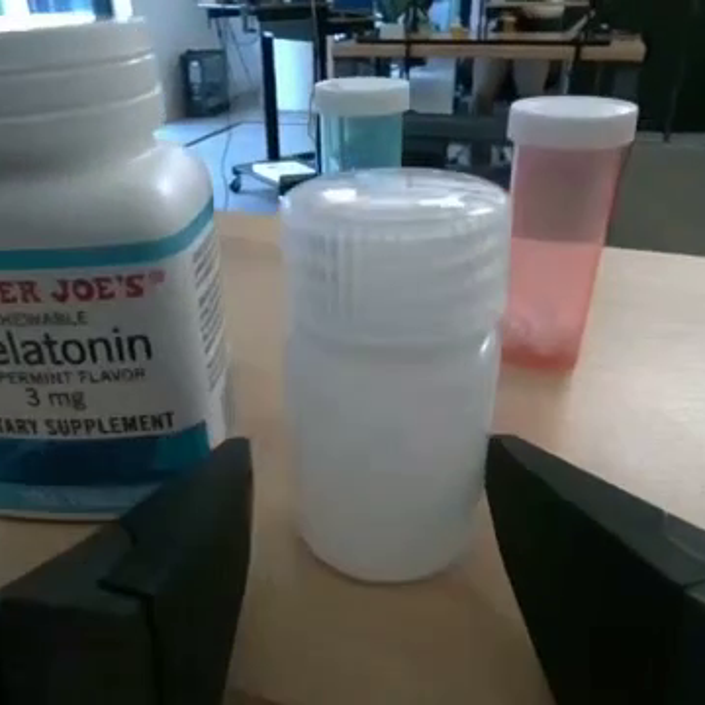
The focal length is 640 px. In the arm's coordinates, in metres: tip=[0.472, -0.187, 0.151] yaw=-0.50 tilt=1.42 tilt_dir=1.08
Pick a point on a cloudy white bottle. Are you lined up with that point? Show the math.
Cloudy white bottle: pixel (390, 373)
Where the gripper would land if lowered vertically: (381, 461)
Error right in the image ≈ 0.001 m
Error up in the image ≈ -0.016 m (measured parallel to the ground, though from here the point appears above the landing spot)
Image right, in the arm's axes = (cos(yaw), sin(yaw)) = (cos(-0.50), sin(-0.50)) = (0.878, -0.479)
Image up, in the arm's axes = (-sin(yaw), cos(yaw)) = (0.479, 0.878)
Move = error right * image right + error up * image up = 0.001 * (0.878, -0.479) + (-0.016) * (0.479, 0.878) = (-0.007, -0.015) m
New position = tip + move = (0.472, -0.187) + (-0.007, -0.015) = (0.465, -0.202) m
Length of the move = sqrt((-0.007)^2 + (-0.015)^2) = 0.017 m
Lined up (within 0.02 m)? 0.017 < 0.02, so yes
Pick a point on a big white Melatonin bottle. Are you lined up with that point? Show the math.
Big white Melatonin bottle: pixel (36, 265)
Where the gripper would land if lowered vertically: (381, 461)
Error right in the image ≈ -0.048 m
Error up in the image ≈ -0.001 m
Image right, in the arm's axes = (cos(yaw), sin(yaw)) = (cos(-0.50), sin(-0.50)) = (0.878, -0.479)
Image up, in the arm's axes = (-sin(yaw), cos(yaw)) = (0.479, 0.878)
Move = error right * image right + error up * image up = -0.048 * (0.878, -0.479) + (-0.001) * (0.479, 0.878) = (-0.043, 0.022) m
New position = tip + move = (0.472, -0.187) + (-0.043, 0.022) = (0.429, -0.165) m
Length of the move = sqrt((-0.043)^2 + 0.022^2) = 0.048 m
Lined up (within 0.02 m)? 0.048 >= 0.02, so no
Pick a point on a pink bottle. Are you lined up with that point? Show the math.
Pink bottle: pixel (563, 234)
Where the gripper would land if lowered vertically: (381, 461)
Error right in the image ≈ 0.047 m
Error up in the image ≈ 0.055 m
Image right, in the arm's axes = (cos(yaw), sin(yaw)) = (cos(-0.50), sin(-0.50)) = (0.878, -0.479)
Image up, in the arm's axes = (-sin(yaw), cos(yaw)) = (0.479, 0.878)
Move = error right * image right + error up * image up = 0.047 * (0.878, -0.479) + 0.055 * (0.479, 0.878) = (0.068, 0.026) m
New position = tip + move = (0.472, -0.187) + (0.068, 0.026) = (0.540, -0.161) m
Length of the move = sqrt(0.068^2 + 0.026^2) = 0.073 m
Lined up (within 0.02 m)? 0.073 >= 0.02, so no
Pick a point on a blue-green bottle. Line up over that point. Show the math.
Blue-green bottle: pixel (361, 122)
Where the gripper would land if lowered vertically: (381, 461)
Error right in the image ≈ 0.003 m
Error up in the image ≈ 0.094 m
Image right, in the arm's axes = (cos(yaw), sin(yaw)) = (cos(-0.50), sin(-0.50)) = (0.878, -0.479)
Image up, in the arm's axes = (-sin(yaw), cos(yaw)) = (0.479, 0.878)
Move = error right * image right + error up * image up = 0.003 * (0.878, -0.479) + 0.094 * (0.479, 0.878) = (0.048, 0.081) m
New position = tip + move = (0.472, -0.187) + (0.048, 0.081) = (0.520, -0.106) m
Length of the move = sqrt(0.048^2 + 0.081^2) = 0.094 m
Lined up before the move (within 0.02 m)? 0.094 >= 0.02, so no
